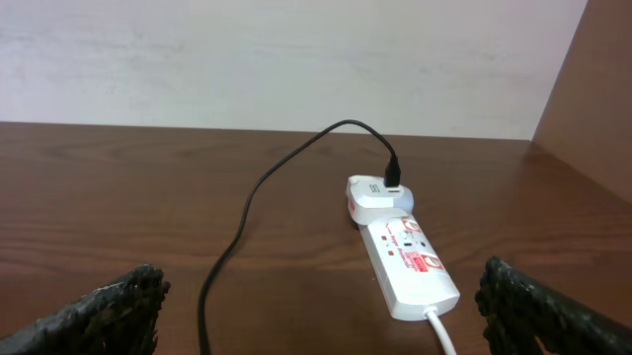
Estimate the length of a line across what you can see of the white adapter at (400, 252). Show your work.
True size: about 16.6 cm
Endpoints: (364, 176), (433, 320)
Size in the image = sqrt((433 - 364)^2 + (320 - 176)^2) = 160 px
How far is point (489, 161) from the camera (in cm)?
58.3
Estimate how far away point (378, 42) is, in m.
0.565
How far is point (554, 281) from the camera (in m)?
0.332
